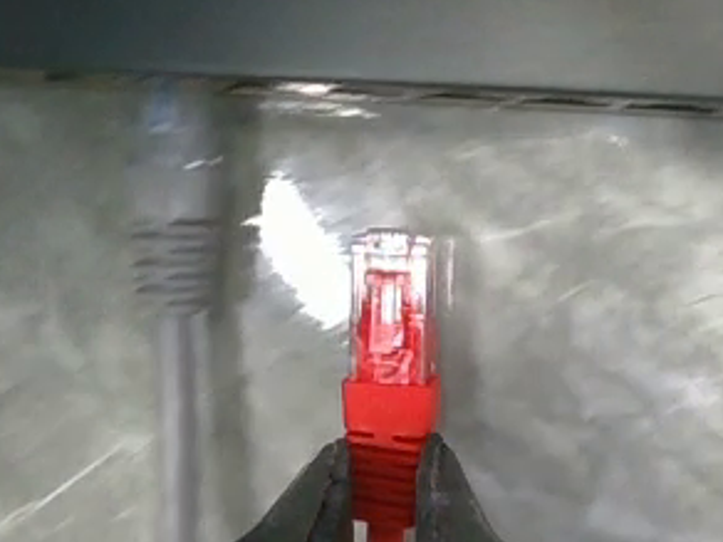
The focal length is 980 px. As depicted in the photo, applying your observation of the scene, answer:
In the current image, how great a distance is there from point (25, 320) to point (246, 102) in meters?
0.054

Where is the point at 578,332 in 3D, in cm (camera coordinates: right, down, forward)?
(3.4, 1.0, 15.2)

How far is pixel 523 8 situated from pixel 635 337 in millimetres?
55

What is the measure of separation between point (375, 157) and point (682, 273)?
0.052 meters

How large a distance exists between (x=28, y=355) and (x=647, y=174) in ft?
0.353

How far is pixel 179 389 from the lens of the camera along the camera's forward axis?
6.39 inches

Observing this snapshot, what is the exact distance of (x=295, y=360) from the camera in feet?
0.529

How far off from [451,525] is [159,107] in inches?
3.01

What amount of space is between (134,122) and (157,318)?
33 millimetres

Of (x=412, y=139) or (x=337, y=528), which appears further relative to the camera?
(x=412, y=139)

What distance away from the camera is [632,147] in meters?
0.149

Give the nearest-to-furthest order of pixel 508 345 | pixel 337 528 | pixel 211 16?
pixel 337 528, pixel 211 16, pixel 508 345

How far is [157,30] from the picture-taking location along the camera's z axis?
0.447 ft

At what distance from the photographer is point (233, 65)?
0.441ft

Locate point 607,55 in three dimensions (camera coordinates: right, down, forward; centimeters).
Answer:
(3.2, -2.7, 12.5)

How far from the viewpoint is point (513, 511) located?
156 millimetres

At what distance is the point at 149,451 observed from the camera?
168 millimetres

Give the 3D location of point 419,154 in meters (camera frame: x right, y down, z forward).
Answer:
(0.009, -0.018, 0.156)

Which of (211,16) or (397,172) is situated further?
(397,172)

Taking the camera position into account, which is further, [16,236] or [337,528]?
[16,236]

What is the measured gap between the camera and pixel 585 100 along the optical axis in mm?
132

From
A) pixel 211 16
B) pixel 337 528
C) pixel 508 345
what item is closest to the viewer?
pixel 337 528

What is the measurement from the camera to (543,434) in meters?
0.154
